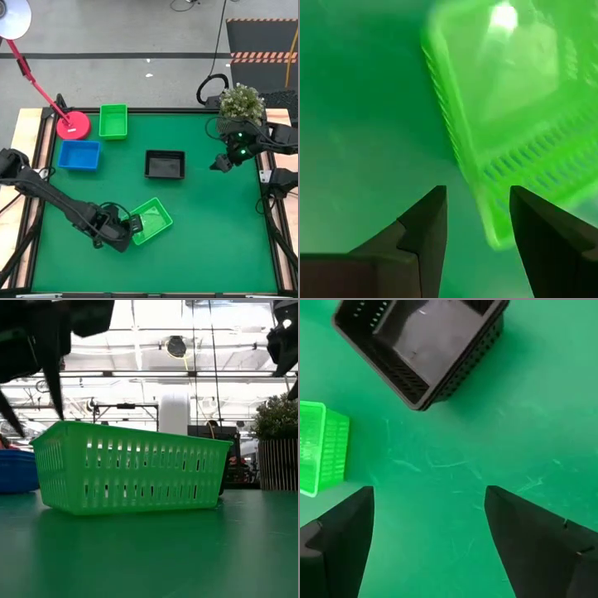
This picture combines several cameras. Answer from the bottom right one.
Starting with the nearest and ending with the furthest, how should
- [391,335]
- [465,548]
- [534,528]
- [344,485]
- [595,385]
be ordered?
[534,528]
[595,385]
[465,548]
[391,335]
[344,485]

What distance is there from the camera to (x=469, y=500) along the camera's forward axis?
27.5 cm

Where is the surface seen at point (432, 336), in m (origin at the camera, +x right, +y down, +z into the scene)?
(-0.019, -0.120, 0.287)

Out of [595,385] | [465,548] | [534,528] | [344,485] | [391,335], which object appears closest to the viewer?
[534,528]

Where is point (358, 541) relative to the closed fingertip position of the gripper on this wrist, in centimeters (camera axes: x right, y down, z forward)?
(-1.9, 0.9, -3.2)

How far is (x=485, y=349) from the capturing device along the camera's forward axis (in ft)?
0.849

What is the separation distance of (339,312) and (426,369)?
0.110m

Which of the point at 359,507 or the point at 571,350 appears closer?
the point at 359,507

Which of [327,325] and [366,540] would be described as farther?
[327,325]

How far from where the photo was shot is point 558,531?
0.072 m

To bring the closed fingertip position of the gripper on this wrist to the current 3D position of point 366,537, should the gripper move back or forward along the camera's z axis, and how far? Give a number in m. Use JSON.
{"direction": "back", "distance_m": 0.022}

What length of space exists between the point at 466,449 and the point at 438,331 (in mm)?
127

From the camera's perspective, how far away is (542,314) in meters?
0.248

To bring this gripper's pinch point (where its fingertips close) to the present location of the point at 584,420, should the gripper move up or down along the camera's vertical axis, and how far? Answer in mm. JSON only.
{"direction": "up", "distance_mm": 42}

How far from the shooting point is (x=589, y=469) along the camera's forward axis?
23.3cm

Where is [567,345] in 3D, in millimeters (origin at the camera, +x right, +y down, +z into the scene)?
(96, -86, 240)

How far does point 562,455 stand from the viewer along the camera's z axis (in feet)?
0.791

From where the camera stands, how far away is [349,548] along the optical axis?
70 millimetres

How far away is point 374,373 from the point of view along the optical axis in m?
0.327

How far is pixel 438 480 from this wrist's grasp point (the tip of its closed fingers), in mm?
180

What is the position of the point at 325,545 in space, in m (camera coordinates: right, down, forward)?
(-0.028, 0.022, 0.056)

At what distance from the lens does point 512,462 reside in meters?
0.258

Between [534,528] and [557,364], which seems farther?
[557,364]

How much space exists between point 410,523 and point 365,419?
141 millimetres

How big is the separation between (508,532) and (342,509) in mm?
53

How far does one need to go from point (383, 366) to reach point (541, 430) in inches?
6.20

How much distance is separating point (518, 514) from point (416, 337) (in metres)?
0.261
